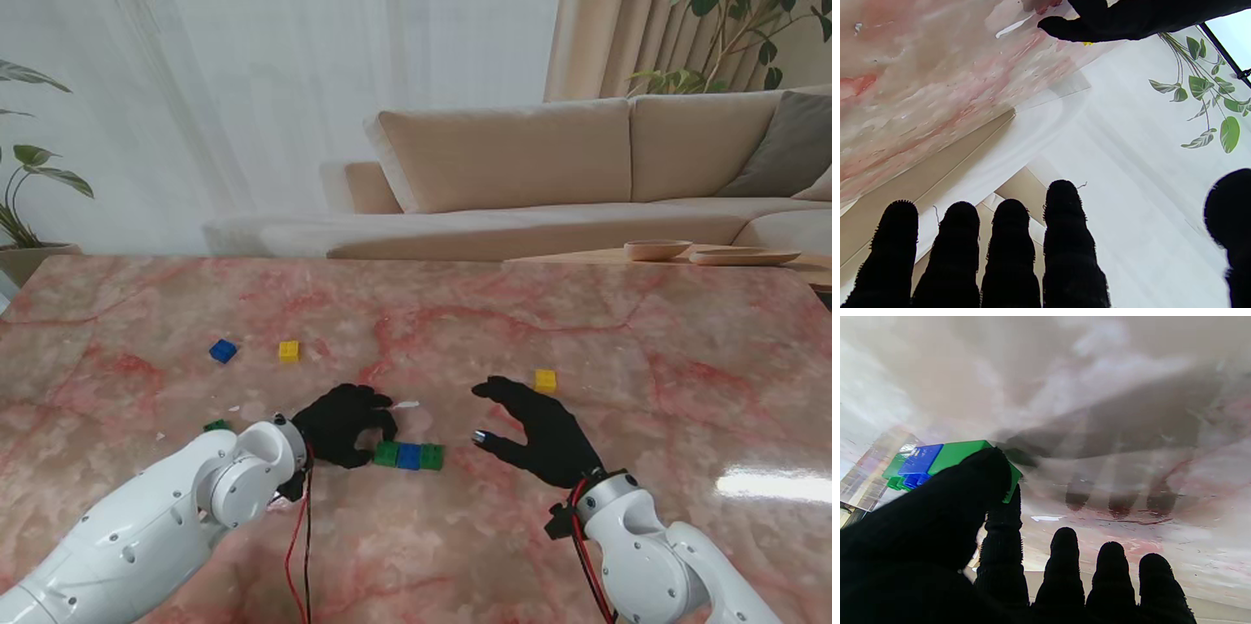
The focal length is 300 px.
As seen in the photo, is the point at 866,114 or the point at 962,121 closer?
the point at 866,114

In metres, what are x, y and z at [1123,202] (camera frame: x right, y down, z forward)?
(0.175, 0.110, 0.702)

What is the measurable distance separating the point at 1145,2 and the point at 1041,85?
1.240ft

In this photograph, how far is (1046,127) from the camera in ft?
2.239

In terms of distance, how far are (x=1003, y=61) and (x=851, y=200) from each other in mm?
331

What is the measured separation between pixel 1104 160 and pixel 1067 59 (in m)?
0.273

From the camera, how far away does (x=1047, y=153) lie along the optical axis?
2.166ft

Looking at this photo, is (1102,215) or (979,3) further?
(1102,215)

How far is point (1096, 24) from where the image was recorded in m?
0.255

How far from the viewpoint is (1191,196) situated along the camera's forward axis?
0.794 metres

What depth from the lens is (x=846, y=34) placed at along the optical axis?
0.463 feet

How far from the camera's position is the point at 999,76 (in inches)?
14.44

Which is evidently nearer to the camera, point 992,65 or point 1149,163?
point 992,65

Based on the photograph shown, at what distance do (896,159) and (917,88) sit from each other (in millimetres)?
196

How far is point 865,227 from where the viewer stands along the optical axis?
452 millimetres

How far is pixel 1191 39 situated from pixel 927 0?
1.063 meters

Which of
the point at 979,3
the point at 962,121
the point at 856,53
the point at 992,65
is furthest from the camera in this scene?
the point at 962,121

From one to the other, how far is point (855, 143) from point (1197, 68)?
3.298 feet

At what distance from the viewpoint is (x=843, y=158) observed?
277 millimetres

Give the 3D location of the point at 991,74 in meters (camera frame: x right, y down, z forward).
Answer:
(-0.065, -0.095, 0.344)

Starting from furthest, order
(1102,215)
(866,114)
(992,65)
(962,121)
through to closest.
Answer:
(1102,215) → (962,121) → (992,65) → (866,114)

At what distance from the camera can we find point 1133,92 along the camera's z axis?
83.4 cm

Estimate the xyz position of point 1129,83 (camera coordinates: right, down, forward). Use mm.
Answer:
(226, -195, 839)
